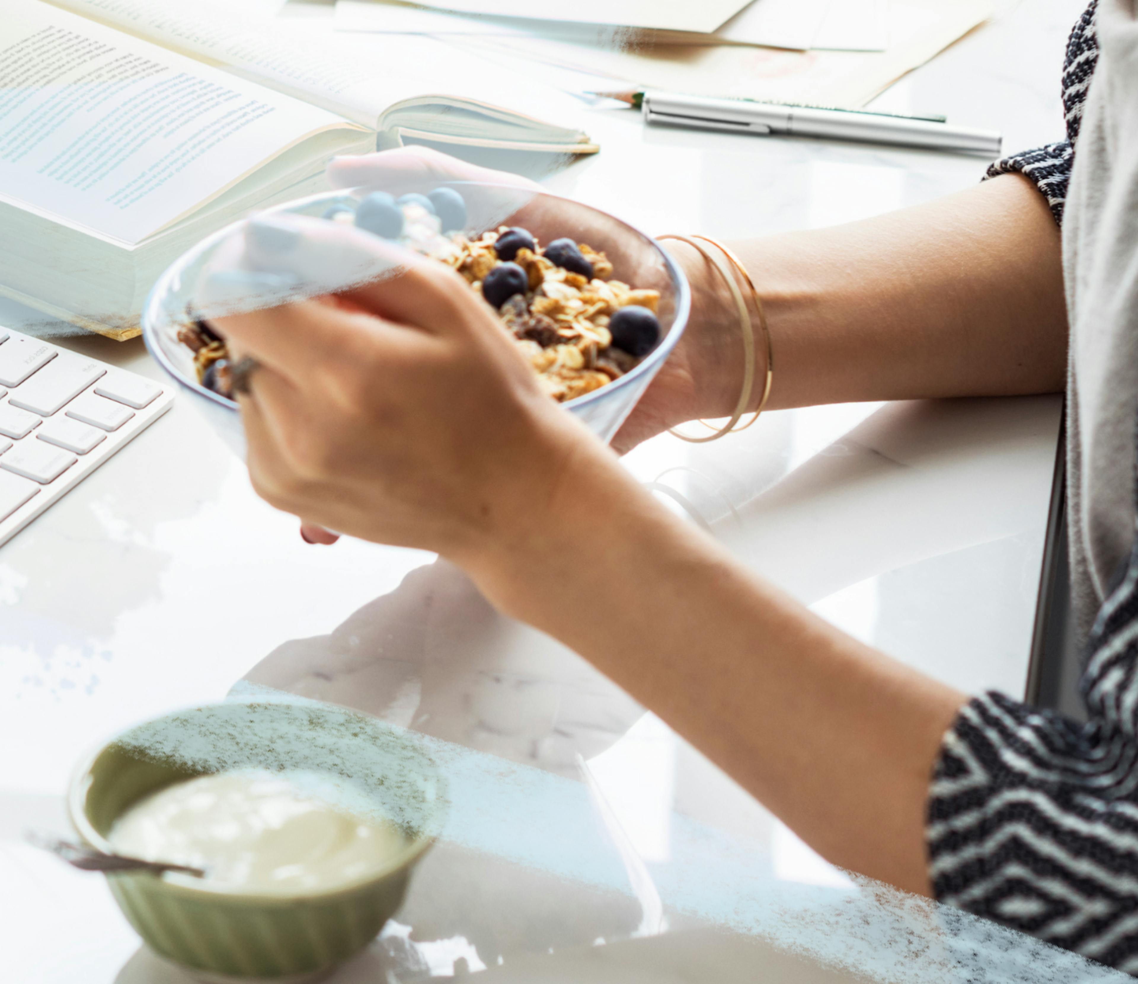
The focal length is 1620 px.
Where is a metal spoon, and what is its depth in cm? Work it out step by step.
Pixel: (101, 858)
Edge pixels: (26, 840), (204, 876)
Span in the image = sqrt((204 - 26)^2 + (876 - 840)^2) = 182 px
True span ≈ 4.8 cm
Depth = focal length * true span / span in the image = 1620 * 4.8 / 182 = 42.7 cm
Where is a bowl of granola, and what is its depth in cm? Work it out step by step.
Pixel: (502, 258)
Edge pixels: (147, 299), (684, 290)
Span in the image = sqrt((684 - 147)^2 + (299 - 290)^2) = 537 px
True span ≈ 15.9 cm
Depth = focal length * true span / span in the image = 1620 * 15.9 / 537 = 48.0 cm
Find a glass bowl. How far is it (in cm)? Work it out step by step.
Pixel: (484, 216)
Edge pixels: (142, 312), (679, 275)
Span in the image = sqrt((679 - 142)^2 + (312 - 275)^2) = 538 px
True span ≈ 16.3 cm
Depth = focal length * true span / span in the image = 1620 * 16.3 / 538 = 49.1 cm
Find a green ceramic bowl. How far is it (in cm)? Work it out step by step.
Pixel: (249, 917)
Edge pixels: (92, 845), (444, 815)
Span in the image = sqrt((444 - 92)^2 + (845 - 815)^2) = 353 px
True span ≈ 9.5 cm
Depth = focal length * true span / span in the image = 1620 * 9.5 / 353 = 43.6 cm
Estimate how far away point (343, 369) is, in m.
0.44
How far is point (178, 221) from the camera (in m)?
0.46
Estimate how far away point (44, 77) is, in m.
0.48
